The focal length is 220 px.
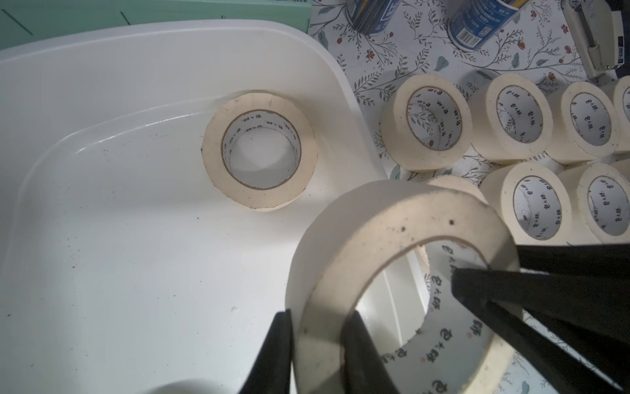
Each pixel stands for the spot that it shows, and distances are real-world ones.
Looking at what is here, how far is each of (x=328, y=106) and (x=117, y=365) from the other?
12.22 inches

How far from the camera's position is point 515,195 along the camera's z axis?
32.6 centimetres

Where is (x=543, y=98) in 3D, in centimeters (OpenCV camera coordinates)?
(33.1, -13.3, 31.8)

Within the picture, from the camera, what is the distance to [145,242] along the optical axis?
0.742 ft

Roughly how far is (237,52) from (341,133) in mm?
121

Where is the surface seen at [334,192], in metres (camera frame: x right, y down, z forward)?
(0.025, -0.005, 0.272)

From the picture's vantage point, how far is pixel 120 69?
0.615 feet

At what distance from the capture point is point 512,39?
0.374 m

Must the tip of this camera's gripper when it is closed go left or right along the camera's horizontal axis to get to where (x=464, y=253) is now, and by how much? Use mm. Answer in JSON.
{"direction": "right", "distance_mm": 65}

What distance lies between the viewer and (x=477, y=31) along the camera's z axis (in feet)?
1.044

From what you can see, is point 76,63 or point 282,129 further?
point 282,129

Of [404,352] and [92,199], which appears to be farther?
[92,199]

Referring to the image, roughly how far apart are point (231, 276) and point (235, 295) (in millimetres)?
19

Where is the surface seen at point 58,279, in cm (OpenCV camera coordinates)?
(-24.3, 7.3, 20.9)

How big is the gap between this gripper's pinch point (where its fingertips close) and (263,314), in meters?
0.166

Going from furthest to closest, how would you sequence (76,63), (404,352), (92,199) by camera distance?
(92,199)
(76,63)
(404,352)

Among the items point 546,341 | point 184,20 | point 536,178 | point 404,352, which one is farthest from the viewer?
point 536,178

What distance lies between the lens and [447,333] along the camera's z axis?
0.375ft

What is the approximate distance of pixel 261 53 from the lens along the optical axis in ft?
0.691

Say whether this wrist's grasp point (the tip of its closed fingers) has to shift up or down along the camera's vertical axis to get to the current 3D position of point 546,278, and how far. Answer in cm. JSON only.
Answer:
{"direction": "up", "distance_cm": 2.5}

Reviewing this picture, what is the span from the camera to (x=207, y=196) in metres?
0.244

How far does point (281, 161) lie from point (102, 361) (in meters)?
0.251

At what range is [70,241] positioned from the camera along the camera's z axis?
0.215 meters

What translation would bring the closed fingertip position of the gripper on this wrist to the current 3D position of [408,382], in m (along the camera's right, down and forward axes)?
(0.045, 0.032, 0.009)

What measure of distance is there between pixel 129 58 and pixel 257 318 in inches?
9.94

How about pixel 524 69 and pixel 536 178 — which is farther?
pixel 524 69

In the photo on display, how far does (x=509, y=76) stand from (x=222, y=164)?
0.401 meters
